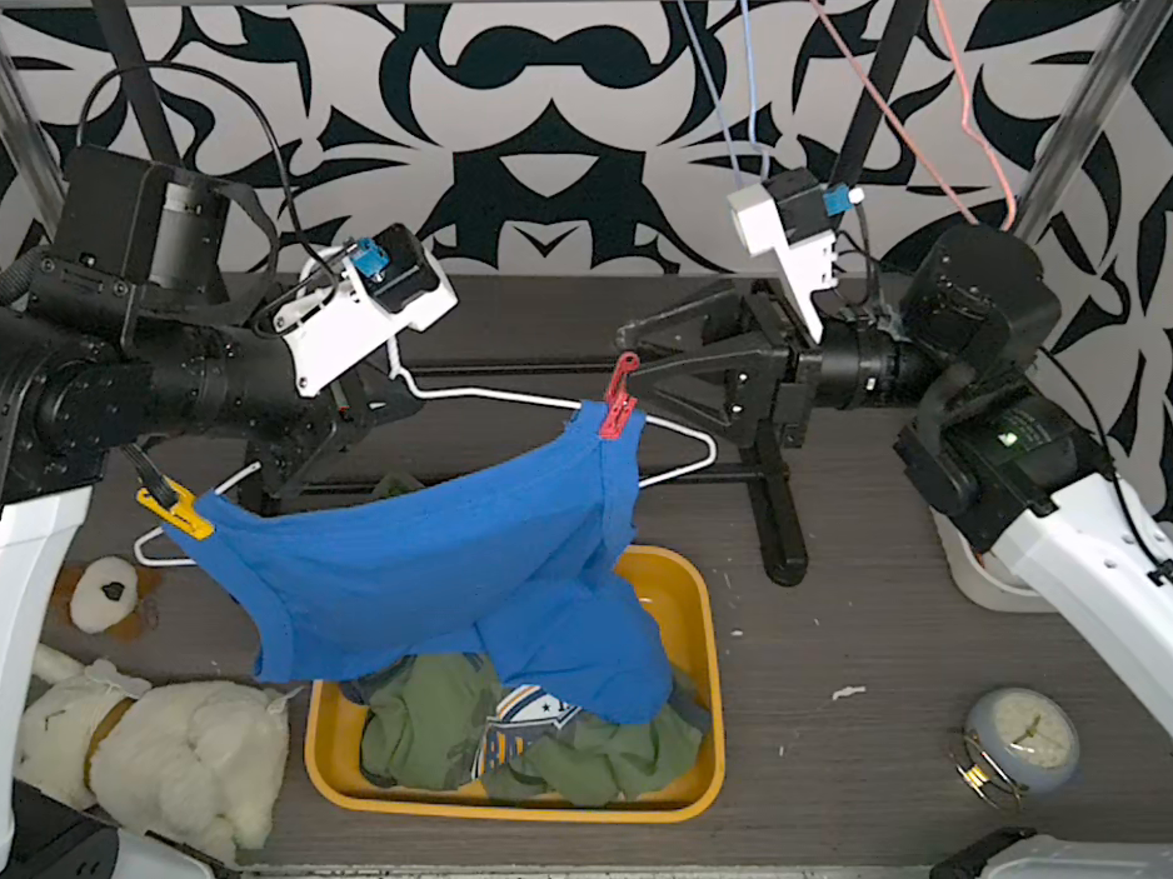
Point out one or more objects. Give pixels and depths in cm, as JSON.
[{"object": "pink wire hanger", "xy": [914, 144], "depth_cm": 115.3}, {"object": "white plush dog toy", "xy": [200, 765], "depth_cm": 74.1}, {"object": "small round alarm clock", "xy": [1031, 734], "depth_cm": 82.7}]
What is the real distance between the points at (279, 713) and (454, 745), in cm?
15.4
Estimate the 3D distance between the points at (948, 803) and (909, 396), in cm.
48.8
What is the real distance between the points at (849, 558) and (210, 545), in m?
0.652
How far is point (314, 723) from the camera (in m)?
0.800
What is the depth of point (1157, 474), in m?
0.971
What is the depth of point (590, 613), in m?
0.794
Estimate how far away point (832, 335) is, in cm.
54.9
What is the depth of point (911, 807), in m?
0.832
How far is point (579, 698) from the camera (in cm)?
78.3
